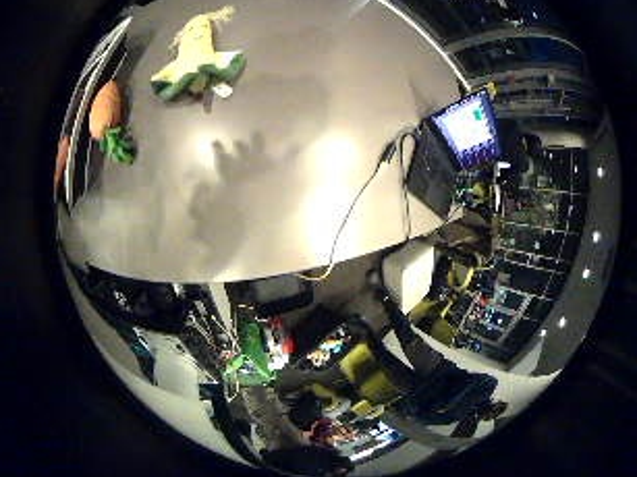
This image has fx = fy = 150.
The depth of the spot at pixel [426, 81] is twenty-nine centimetres.
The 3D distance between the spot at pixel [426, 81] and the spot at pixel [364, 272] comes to one hundred forty centimetres.
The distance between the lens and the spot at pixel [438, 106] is thirty-five centimetres.
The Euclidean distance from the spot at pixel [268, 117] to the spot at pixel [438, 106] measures sixty-seven centimetres.
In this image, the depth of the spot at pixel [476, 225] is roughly ninety-one centimetres.
